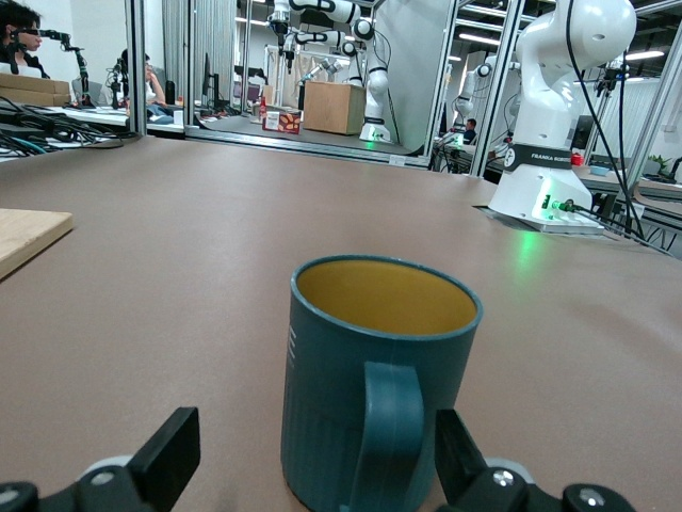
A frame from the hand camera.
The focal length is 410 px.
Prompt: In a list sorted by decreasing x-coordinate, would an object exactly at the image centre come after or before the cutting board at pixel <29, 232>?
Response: before

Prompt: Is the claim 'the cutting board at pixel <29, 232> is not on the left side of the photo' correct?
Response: no

